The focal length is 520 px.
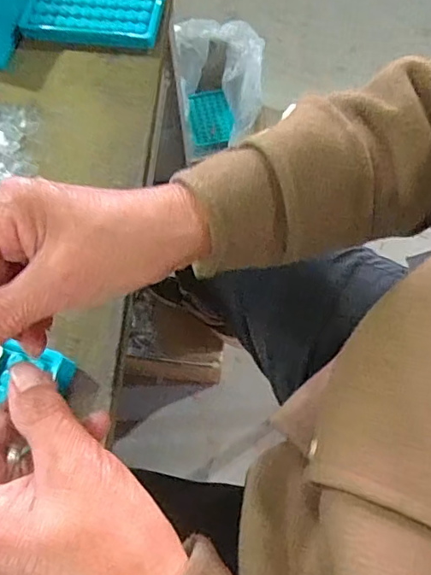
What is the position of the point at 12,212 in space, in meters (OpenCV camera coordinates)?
(-0.090, -0.033, 0.225)

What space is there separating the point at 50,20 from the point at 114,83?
93mm

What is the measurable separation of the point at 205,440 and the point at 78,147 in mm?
751

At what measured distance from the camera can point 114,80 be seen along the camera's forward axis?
477 mm

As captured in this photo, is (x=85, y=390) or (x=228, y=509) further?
(x=228, y=509)

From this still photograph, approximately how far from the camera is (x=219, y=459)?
105.5 centimetres

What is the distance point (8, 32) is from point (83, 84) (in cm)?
8.7

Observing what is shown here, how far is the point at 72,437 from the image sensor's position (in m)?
0.219

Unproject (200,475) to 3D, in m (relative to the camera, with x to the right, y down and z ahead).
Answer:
(-0.029, 0.358, 0.998)

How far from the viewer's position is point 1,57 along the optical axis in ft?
1.561

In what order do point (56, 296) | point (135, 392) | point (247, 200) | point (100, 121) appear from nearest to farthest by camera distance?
point (56, 296) < point (247, 200) < point (100, 121) < point (135, 392)

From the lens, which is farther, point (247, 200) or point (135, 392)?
point (135, 392)

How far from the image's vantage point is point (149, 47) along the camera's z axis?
0.482 m

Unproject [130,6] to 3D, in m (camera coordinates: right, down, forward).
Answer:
(-0.082, -0.273, 0.489)

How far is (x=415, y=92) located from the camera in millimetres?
285

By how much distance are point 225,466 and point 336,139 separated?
84.0cm

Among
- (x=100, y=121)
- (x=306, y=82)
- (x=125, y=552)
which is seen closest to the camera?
(x=125, y=552)

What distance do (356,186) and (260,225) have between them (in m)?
0.057

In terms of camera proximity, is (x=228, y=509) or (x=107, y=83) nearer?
(x=107, y=83)

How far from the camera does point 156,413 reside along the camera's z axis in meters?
1.059

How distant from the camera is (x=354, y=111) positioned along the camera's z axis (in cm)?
28.9

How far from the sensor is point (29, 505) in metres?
0.202

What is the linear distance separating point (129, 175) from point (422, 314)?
283mm
